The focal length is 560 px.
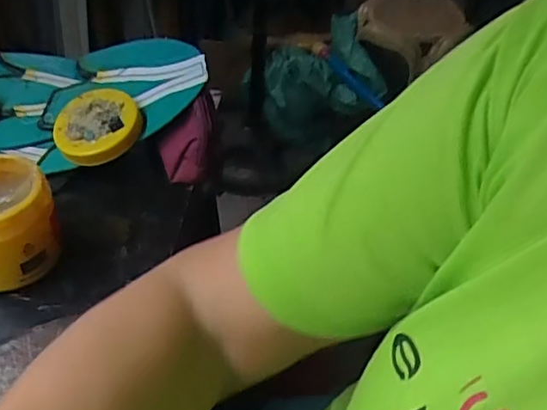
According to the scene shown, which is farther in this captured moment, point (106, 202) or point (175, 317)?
point (106, 202)

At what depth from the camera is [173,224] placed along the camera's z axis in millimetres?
541

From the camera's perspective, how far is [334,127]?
147.9cm

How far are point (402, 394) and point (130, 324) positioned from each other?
0.130 metres

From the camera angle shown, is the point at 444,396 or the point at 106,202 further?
the point at 106,202

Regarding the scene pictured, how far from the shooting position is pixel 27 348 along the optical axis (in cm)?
41.0

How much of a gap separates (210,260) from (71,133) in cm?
32.9

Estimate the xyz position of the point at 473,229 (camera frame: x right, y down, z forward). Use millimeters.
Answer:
(75, 9, 221)

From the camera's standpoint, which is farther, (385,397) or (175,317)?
(175,317)

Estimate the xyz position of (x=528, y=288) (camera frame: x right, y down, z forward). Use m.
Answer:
(0.086, 0.028, 0.200)

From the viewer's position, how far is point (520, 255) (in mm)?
203

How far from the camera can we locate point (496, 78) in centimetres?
22.0

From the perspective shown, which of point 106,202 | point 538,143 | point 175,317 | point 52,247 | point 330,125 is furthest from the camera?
point 330,125

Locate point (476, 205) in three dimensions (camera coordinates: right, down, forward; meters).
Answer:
(0.077, 0.000, 0.225)

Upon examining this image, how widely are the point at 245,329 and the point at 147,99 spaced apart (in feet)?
1.192

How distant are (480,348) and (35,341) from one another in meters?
0.331

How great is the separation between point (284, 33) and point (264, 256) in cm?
136.4

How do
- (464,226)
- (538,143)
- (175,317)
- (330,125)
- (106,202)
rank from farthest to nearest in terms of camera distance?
(330,125) → (106,202) → (175,317) → (464,226) → (538,143)

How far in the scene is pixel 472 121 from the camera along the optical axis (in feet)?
0.726

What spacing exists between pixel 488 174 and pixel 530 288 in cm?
4.4

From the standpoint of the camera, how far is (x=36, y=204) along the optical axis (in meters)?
0.447

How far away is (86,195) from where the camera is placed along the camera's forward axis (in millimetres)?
558

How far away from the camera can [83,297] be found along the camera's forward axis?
47.5 centimetres
